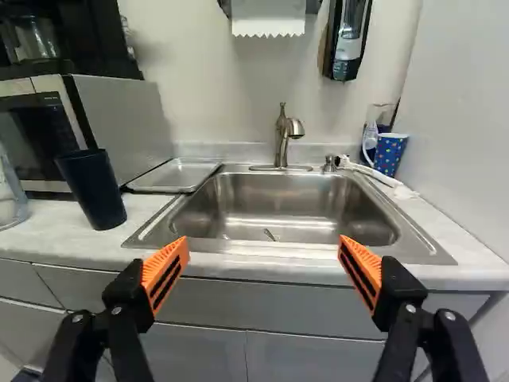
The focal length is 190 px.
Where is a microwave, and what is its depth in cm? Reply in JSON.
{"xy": [120, 120], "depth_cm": 55.0}
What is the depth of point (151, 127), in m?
0.69
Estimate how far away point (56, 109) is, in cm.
42.4
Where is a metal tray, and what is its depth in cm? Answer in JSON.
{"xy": [173, 174], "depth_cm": 72.6}
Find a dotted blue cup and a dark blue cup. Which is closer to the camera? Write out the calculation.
Dotted blue cup: at (390, 153), depth ≈ 63.6 cm
Dark blue cup: at (91, 189), depth ≈ 38.3 cm
Comparison: 38.3 < 63.6
Answer: dark blue cup
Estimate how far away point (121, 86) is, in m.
0.55
